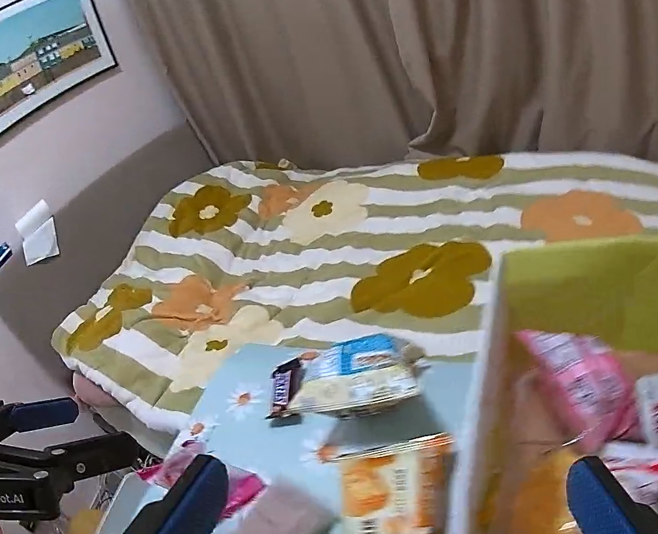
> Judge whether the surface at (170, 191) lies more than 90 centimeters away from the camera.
yes
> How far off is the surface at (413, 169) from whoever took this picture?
1.226 meters
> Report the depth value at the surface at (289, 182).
1.544 meters
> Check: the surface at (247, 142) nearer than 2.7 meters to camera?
yes
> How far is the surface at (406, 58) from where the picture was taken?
1.145 meters
